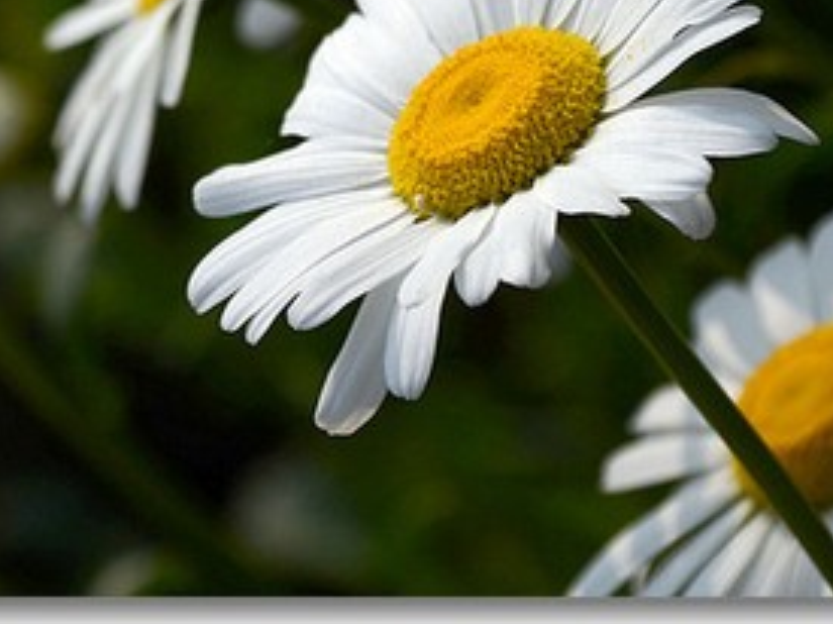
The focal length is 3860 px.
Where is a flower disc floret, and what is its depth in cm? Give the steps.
Location: (495, 119)
Edges: (395, 192), (595, 46)
Apparent size = sqrt((595 - 395)**2 + (192 - 46)**2) = 248 px
True size ~ 1.9 cm
Distance from the camera = focal length * true size / apparent size = 3860 * 1.9 / 248 = 29.6 cm
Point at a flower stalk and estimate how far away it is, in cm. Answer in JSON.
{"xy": [43, 386], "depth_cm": 38.1}
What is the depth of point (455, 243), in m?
0.29
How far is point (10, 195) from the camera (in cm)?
45.0
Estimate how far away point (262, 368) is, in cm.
41.8
